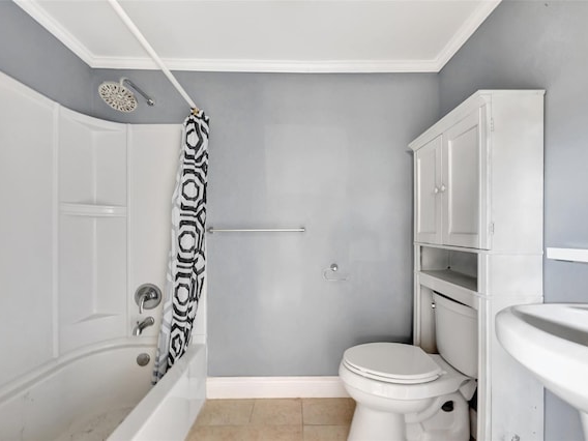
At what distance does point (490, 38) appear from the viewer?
1346 mm

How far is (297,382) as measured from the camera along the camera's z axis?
1.86 m

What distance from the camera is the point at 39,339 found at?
4.80 feet

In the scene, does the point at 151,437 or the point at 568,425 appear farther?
the point at 151,437

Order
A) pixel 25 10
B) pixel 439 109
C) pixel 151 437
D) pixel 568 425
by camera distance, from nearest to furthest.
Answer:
pixel 568 425 < pixel 151 437 < pixel 25 10 < pixel 439 109

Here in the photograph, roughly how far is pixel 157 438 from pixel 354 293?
1.27m

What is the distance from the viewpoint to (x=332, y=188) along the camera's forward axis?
1873mm

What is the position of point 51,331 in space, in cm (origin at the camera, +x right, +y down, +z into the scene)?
(-128, 59, 152)

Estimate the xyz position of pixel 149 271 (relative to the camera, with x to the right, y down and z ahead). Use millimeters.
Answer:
(-967, 345, 1908)

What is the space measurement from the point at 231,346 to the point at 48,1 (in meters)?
2.14

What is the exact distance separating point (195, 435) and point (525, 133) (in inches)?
84.8

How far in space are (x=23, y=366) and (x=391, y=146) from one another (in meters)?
2.35

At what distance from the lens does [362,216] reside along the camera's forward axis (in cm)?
187

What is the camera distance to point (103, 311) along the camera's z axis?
1.86 m

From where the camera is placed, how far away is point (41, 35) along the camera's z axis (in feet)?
5.00

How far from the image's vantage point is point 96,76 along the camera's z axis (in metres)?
1.90

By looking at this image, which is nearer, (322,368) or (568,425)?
(568,425)

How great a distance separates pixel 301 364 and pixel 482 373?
1.11 metres

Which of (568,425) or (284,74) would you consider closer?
(568,425)

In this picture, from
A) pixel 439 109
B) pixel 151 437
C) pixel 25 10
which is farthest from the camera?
pixel 439 109

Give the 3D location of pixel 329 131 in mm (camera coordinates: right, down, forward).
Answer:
(246, -599, 1869)

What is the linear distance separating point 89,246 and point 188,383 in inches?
41.7

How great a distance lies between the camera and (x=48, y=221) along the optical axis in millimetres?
1509
